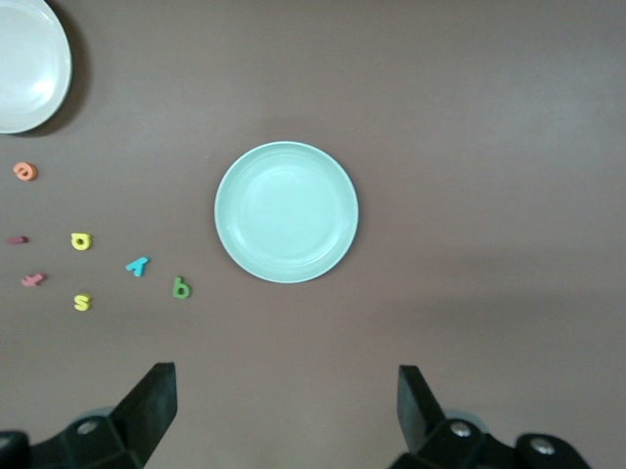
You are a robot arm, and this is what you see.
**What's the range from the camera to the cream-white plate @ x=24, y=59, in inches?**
It's 20.5 inches away.

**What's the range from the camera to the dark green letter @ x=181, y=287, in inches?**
It's 22.5 inches away.

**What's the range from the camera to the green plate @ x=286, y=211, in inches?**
It's 21.5 inches away.

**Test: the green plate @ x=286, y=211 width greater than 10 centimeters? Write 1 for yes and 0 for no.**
1

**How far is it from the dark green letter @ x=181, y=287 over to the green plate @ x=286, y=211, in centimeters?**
Approximately 19.9 centimeters.

